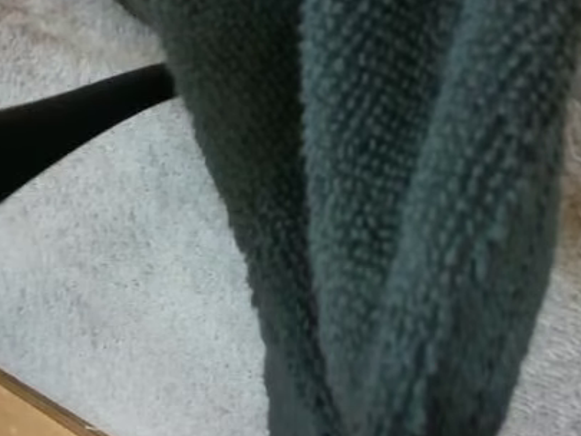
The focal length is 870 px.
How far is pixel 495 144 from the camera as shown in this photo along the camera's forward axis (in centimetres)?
11.0

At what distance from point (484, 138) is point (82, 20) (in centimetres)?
17.3

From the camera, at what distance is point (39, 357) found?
321mm

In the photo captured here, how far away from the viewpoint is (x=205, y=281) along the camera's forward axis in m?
0.26

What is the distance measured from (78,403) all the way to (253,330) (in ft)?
0.32

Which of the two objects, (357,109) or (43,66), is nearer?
(357,109)

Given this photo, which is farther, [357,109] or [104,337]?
[104,337]

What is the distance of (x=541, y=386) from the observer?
0.638 feet

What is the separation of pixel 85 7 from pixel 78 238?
7.8 centimetres

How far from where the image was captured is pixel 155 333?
280mm

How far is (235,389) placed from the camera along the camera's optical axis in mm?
256

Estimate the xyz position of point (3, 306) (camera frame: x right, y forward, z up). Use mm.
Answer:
(-104, 328, -32)

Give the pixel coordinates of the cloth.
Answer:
[429, 188]

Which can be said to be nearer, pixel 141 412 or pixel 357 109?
pixel 357 109

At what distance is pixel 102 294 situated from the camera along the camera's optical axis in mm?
291

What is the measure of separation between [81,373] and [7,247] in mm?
52

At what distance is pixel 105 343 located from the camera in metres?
0.30

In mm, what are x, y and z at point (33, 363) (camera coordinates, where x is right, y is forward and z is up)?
(-93, 324, -53)
